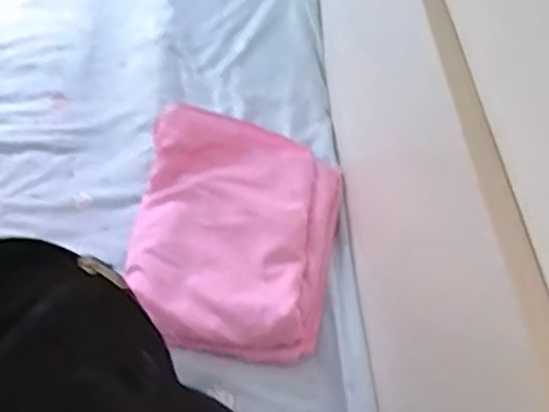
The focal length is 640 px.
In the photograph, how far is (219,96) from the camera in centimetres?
134.0

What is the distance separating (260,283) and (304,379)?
0.15 metres

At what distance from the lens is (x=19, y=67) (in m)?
1.37

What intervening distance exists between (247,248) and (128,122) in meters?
0.43

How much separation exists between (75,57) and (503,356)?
1.06 meters

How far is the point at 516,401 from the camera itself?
77.7 centimetres

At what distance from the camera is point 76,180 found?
1.21 meters

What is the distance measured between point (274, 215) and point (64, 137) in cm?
49.0

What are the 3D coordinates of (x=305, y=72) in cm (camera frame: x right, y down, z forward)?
(6.3, -27.0, 130.3)

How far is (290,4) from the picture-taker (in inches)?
57.18

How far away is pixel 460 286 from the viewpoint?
0.86m

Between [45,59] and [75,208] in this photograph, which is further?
[45,59]

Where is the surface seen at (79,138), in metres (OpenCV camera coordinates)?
(-0.376, -0.131, 1.266)

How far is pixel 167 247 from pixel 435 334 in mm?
431

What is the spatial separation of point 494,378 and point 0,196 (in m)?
0.88

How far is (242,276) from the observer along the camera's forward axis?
98.6cm

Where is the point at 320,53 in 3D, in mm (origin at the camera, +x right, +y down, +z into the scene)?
(100, -327, 1382)

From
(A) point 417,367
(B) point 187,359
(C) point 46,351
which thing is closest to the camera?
(C) point 46,351

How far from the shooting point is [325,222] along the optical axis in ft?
3.40

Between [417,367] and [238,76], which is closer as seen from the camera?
[417,367]

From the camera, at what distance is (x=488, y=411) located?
0.79 m

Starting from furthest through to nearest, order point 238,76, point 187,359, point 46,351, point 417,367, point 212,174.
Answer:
point 238,76 > point 212,174 > point 187,359 > point 417,367 > point 46,351
